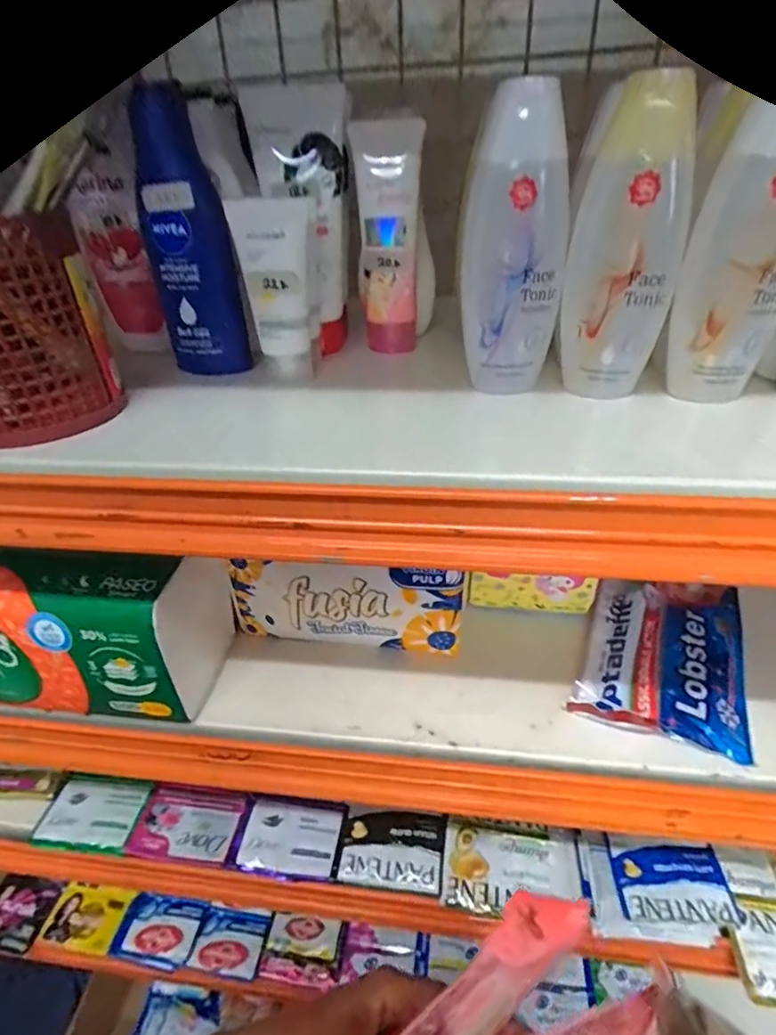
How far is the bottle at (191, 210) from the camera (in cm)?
31.2
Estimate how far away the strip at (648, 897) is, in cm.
43.2
